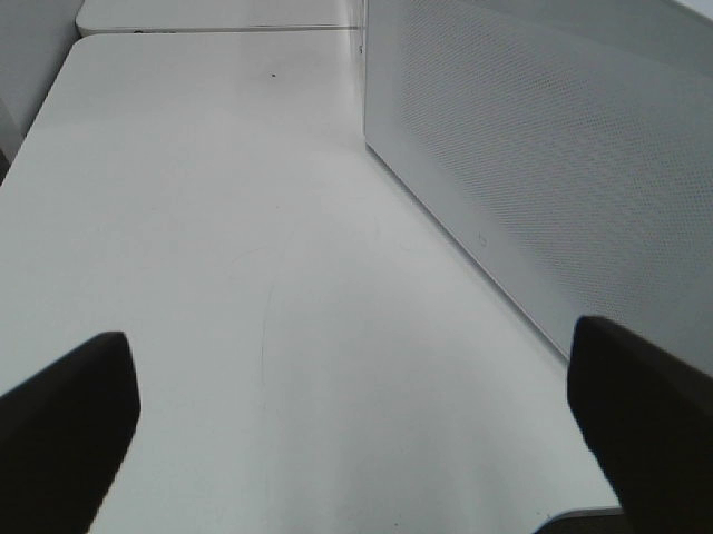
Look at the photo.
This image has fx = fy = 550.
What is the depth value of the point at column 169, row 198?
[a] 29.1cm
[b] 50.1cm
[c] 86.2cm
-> b
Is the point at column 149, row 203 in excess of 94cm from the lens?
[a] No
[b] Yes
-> a
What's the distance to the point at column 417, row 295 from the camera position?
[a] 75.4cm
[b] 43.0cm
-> b
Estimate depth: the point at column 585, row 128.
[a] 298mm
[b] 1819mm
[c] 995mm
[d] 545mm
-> a
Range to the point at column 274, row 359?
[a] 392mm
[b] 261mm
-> a
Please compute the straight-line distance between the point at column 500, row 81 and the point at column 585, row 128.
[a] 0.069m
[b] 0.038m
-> a
